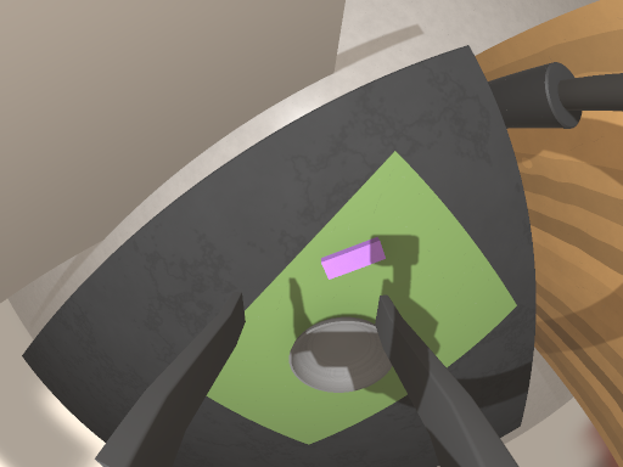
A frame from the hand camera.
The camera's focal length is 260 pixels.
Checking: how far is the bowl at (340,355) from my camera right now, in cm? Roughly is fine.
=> 32cm.
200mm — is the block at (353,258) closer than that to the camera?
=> No.
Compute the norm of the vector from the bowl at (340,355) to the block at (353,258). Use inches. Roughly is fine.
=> 6in.
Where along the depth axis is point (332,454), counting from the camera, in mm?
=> 441mm.
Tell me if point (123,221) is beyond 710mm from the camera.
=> Yes.
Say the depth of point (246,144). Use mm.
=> 1111mm.
